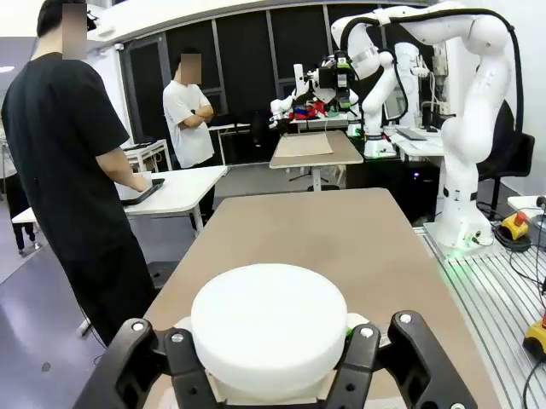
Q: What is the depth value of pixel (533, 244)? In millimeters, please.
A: 788 millimetres
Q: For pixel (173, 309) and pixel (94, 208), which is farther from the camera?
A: pixel (94, 208)
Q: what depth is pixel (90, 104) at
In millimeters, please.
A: 744 millimetres
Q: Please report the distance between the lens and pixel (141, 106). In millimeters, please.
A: 4934 millimetres
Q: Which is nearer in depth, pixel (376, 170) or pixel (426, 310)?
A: pixel (426, 310)
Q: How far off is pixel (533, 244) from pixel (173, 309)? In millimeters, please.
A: 1125 millimetres
